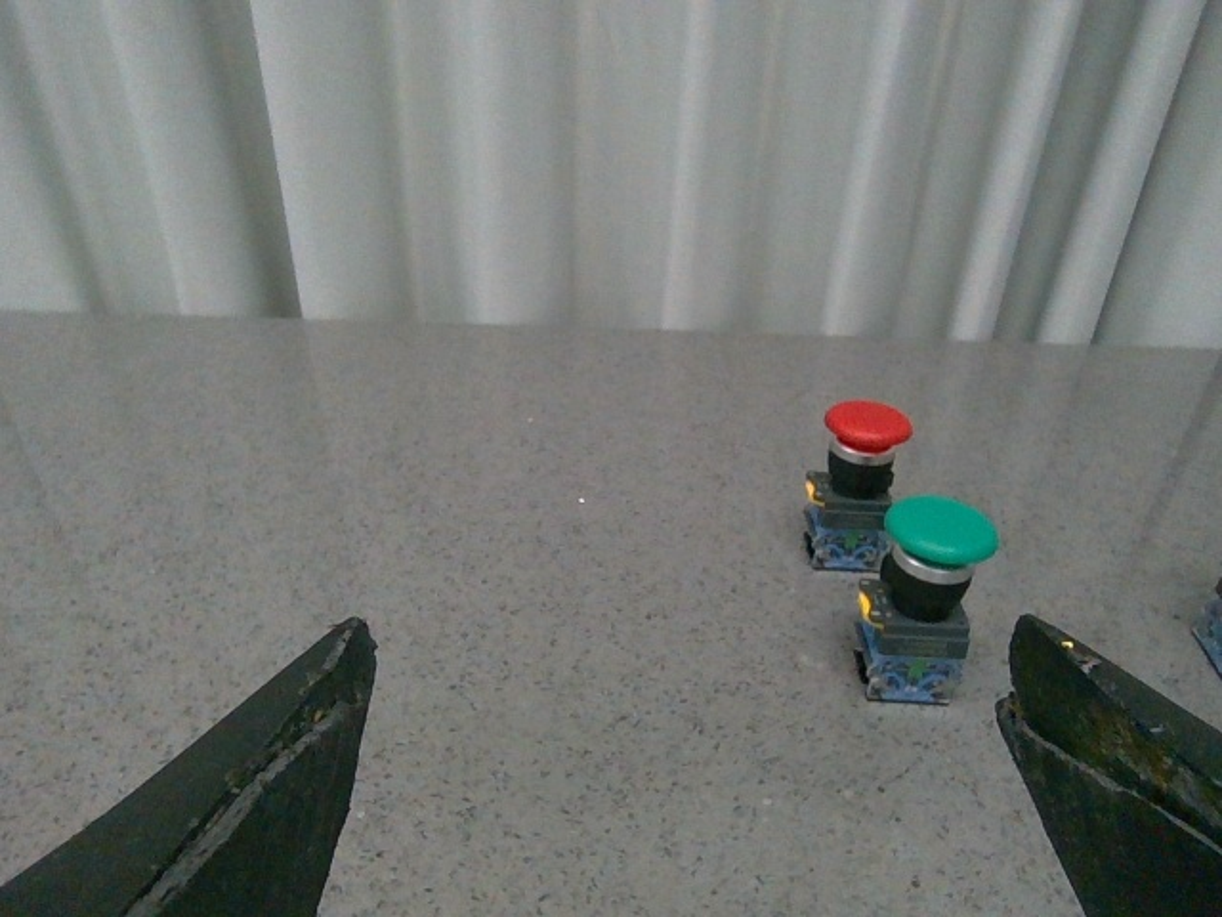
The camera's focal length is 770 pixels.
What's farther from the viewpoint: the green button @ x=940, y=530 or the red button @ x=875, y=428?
red button

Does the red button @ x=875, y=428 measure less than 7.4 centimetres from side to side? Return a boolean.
true

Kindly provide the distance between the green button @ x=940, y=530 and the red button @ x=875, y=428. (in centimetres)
8.5

